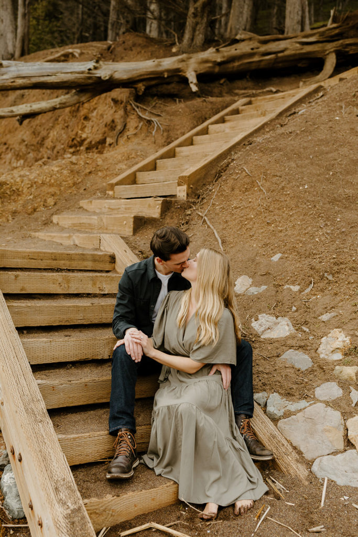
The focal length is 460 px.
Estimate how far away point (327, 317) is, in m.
3.516
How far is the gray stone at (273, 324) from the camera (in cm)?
365.2
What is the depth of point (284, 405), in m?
3.078
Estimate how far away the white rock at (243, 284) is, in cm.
414.1
